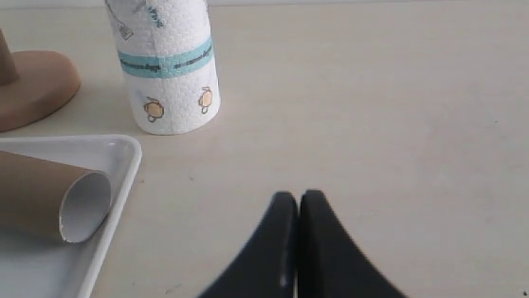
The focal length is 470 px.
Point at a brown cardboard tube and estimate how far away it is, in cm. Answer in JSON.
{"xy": [53, 200], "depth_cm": 30.4}
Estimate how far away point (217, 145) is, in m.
0.41
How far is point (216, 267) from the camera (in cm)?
31.4
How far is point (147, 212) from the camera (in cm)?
35.5
